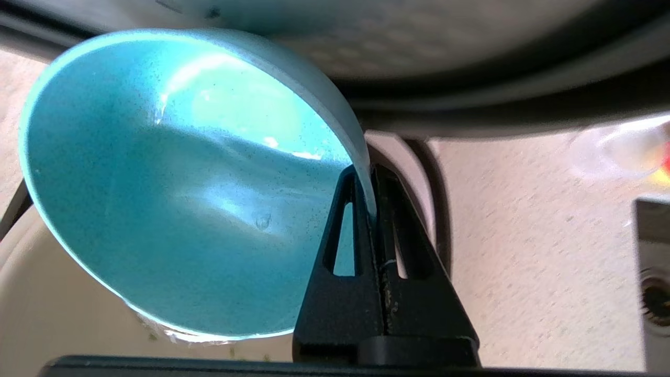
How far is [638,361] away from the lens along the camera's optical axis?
1.219ft

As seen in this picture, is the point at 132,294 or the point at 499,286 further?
the point at 499,286

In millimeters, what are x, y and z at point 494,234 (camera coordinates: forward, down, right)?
(400, 54, 187)

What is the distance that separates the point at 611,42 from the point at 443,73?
0.176ft

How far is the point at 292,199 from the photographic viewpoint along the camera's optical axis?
165 mm

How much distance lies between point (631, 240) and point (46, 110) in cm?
54.7

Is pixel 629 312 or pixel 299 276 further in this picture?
pixel 629 312

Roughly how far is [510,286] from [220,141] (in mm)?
366

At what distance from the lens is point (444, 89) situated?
13.7cm

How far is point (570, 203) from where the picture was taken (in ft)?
1.361

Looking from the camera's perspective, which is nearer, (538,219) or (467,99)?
(467,99)

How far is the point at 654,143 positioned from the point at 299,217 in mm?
495

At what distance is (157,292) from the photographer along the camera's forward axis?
0.459 ft

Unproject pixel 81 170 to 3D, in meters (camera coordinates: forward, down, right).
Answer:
(0.123, -0.007, -0.093)

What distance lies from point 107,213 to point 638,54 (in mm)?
177

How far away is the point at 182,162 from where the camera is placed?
0.510 feet

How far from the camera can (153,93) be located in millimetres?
135

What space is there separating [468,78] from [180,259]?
0.464ft

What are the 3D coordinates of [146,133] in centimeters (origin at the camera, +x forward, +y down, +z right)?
(14.5, -2.4, -8.1)

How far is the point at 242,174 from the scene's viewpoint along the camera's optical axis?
163 millimetres

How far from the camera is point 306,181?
16.1 cm
